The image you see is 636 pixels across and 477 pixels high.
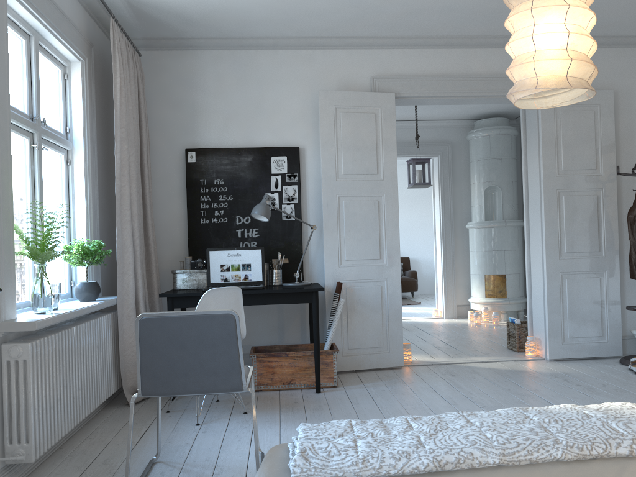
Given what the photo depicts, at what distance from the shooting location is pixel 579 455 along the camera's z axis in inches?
45.5

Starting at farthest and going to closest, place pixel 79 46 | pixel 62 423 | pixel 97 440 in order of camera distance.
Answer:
pixel 79 46
pixel 97 440
pixel 62 423

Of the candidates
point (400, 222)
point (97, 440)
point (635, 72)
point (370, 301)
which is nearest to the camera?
point (97, 440)

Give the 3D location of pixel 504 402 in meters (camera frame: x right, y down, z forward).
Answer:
(1.21, 1.00, 3.59)

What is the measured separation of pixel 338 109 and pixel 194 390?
2935 mm

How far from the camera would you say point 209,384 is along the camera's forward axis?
2.33 meters

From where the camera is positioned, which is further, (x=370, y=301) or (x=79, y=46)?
(x=370, y=301)

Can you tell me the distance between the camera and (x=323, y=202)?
4.53 meters

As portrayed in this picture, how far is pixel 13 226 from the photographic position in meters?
2.80

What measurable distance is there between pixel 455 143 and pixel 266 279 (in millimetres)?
4548

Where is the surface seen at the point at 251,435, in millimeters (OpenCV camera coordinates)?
(-373, 1056, 3109)

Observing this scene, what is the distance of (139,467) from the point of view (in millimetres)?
2677

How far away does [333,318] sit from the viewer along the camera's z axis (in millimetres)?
4359

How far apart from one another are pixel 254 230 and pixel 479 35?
254 cm

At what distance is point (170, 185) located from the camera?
15.2ft

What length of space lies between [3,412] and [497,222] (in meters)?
6.22

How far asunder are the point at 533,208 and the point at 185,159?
122 inches

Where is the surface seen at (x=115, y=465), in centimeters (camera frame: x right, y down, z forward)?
(-100, 107, 272)

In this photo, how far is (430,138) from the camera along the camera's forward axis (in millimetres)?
7873

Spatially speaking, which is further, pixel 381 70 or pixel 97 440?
pixel 381 70

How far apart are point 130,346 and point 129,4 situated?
2.42m

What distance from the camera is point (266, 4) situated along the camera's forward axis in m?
3.98

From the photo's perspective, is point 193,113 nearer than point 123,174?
No
